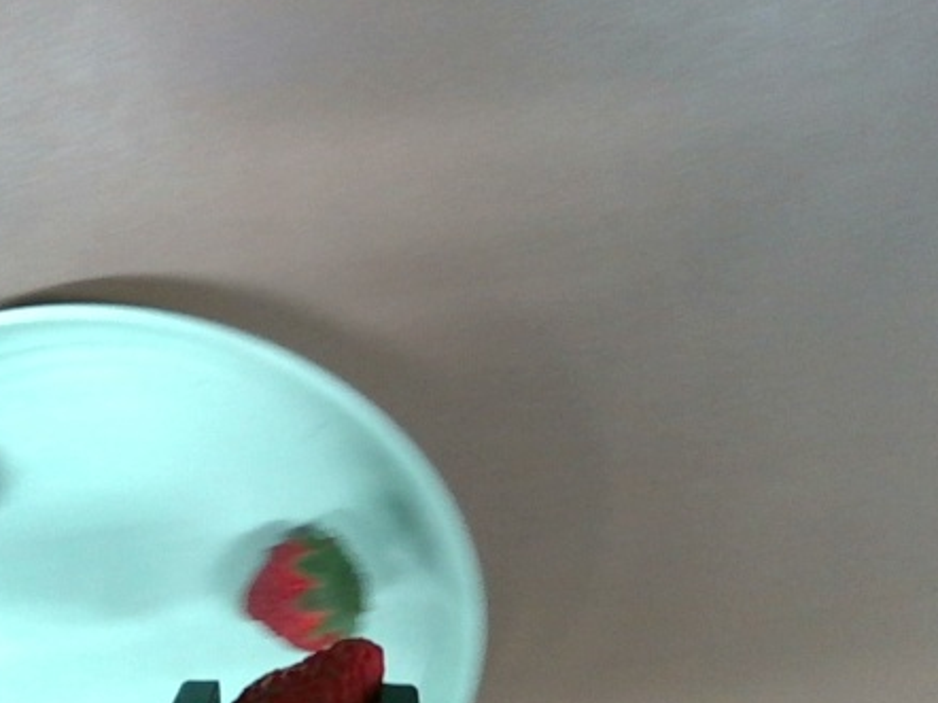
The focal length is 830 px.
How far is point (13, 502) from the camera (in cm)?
22.3
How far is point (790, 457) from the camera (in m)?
0.242
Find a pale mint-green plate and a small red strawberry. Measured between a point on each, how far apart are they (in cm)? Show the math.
Pale mint-green plate: at (141, 447), depth ≈ 21.9 cm
Small red strawberry: at (306, 595), depth ≈ 21.6 cm
Difference across the image ≈ 5.9 cm
Depth difference = 21.9 - 21.6 = 0.3 cm
Straight-line distance = sqrt(difference across the image^2 + depth difference^2) = sqrt(5.9^2 + 0.3^2) = 5.9 cm
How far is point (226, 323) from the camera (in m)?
0.211
